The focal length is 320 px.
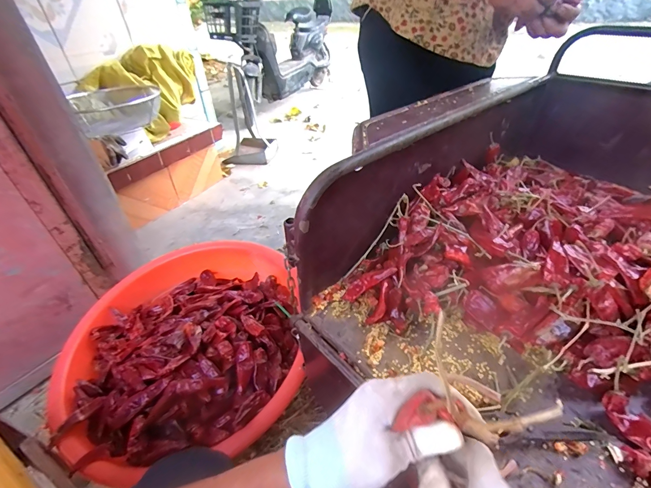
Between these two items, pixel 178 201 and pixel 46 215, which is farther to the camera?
pixel 178 201

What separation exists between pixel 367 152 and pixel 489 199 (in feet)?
0.842

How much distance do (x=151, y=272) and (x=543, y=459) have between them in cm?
89.4

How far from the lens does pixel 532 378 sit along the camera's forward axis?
38.9cm

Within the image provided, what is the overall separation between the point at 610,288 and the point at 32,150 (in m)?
1.087

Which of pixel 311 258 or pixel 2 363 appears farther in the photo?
pixel 2 363

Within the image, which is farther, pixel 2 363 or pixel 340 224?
pixel 2 363

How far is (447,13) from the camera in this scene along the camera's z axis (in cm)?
61.4

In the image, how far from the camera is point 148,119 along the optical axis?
1.146 m

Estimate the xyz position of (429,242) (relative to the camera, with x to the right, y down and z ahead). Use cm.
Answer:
(16.7, -0.2, 51.7)

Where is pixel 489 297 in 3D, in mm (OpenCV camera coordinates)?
(238, 77, 470)

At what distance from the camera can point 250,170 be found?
1658 mm

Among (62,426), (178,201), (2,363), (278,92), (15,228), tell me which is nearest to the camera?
(62,426)

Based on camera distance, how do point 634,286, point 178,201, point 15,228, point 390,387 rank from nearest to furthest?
point 390,387, point 634,286, point 15,228, point 178,201

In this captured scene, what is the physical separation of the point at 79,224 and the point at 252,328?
1.934 feet

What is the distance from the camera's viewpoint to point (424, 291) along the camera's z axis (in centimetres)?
47.0

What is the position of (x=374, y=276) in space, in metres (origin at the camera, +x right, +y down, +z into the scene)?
(0.077, 0.050, 0.505)

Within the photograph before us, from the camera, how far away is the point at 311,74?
2.524 metres

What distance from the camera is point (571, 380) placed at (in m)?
0.395

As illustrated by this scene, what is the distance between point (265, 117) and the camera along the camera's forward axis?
229.3 centimetres

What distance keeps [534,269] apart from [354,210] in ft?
0.857

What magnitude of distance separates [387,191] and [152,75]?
1222 millimetres

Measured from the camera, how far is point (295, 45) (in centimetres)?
238.6
